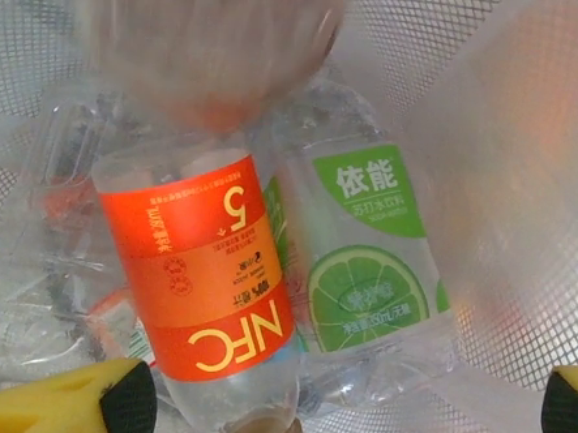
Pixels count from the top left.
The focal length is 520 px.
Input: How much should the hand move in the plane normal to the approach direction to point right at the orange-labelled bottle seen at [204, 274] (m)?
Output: It's 0.05 m left and 0.03 m down.
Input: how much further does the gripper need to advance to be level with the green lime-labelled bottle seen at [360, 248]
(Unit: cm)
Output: About 10 cm, forward only.
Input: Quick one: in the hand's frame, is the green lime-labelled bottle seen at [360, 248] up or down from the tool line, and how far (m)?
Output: Go 0.03 m down.
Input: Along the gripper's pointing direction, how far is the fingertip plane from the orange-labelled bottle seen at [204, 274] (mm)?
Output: Around 85 mm to go.
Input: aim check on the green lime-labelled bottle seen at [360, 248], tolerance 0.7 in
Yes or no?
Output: no
